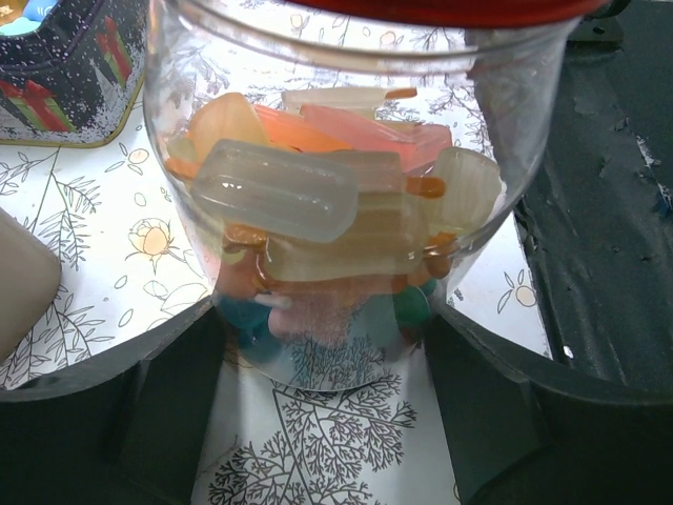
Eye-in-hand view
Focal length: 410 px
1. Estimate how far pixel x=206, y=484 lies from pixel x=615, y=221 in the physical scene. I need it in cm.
19.1
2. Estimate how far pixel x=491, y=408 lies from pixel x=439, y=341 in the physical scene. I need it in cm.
4.1
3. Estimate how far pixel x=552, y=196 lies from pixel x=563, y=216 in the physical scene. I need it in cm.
1.1
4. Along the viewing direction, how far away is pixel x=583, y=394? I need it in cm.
6.5
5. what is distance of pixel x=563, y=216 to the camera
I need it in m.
0.179
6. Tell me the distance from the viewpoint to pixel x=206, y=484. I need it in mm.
126
